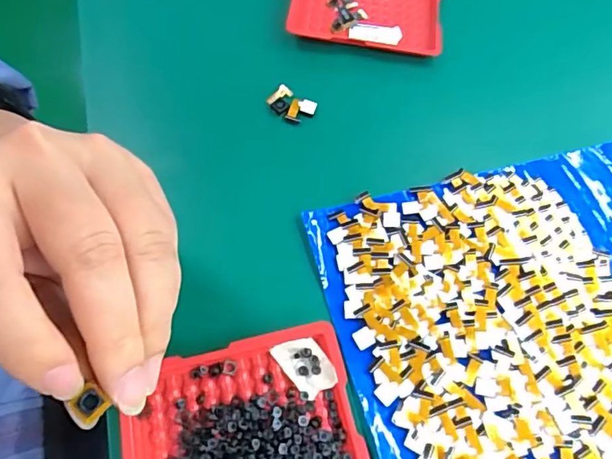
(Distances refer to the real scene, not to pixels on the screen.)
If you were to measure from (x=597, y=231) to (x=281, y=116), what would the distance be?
187mm

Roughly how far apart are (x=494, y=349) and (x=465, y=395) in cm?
2.7

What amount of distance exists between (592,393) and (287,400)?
0.463ft

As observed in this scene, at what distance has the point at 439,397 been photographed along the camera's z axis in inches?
9.36

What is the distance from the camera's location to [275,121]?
29.9 centimetres

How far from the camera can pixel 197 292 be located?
255 mm

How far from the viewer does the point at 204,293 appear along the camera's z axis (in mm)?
255

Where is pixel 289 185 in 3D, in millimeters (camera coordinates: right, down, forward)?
(-10, -26, 287)

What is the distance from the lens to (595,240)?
0.908ft

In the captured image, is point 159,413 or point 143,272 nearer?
point 143,272

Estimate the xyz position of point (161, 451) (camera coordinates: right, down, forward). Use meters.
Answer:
(-0.063, 0.096, 0.224)

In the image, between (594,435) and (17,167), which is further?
(594,435)

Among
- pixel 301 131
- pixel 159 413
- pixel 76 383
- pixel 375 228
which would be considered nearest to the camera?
pixel 76 383

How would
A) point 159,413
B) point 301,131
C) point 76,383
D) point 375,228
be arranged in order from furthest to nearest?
1. point 301,131
2. point 375,228
3. point 159,413
4. point 76,383

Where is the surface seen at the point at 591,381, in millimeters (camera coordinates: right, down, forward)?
(132, 70, 243)

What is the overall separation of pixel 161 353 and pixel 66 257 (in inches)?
1.69

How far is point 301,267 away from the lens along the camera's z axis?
0.871 ft

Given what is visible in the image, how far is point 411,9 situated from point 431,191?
0.143 meters

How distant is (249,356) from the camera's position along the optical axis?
240 millimetres

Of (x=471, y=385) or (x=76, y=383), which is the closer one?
(x=76, y=383)

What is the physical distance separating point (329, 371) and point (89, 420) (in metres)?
0.121

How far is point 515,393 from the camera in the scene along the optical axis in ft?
0.788

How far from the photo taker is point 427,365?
24.3cm
